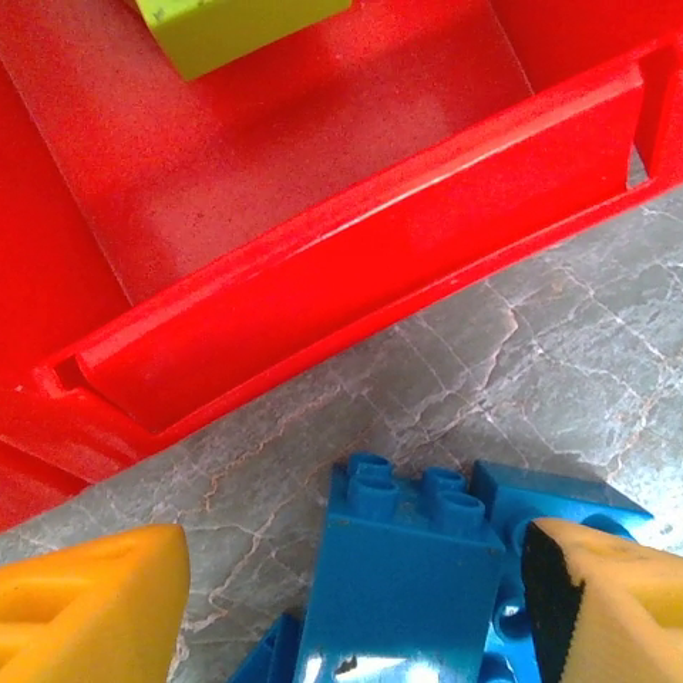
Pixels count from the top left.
Operator: Which way would a fan aimed from the lime-green brick @ x=236, y=22 at the blue studded plastic brick @ x=399, y=562 push the air, left or right as seen by the camera?
Robot: right
Operator: With x increasing rightward in the image, would sorting the list [the blue studded plastic brick @ x=399, y=562, the lime-green brick @ x=236, y=22] by descending x leave it unchanged?
Robot: yes
